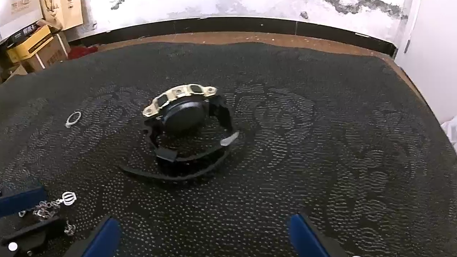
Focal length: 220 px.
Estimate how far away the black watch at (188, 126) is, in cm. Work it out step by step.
Actual size ≈ 7.2 cm
Edges: (167, 180), (205, 86)
Apparent size = sqrt((205 - 167)^2 + (180 - 86)^2) = 101 px
Distance from the camera = focal length * actual size / apparent size = 220 * 7.2 / 101 = 15.7 cm
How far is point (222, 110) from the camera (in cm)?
15.1
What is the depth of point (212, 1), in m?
1.121
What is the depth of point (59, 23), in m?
1.057
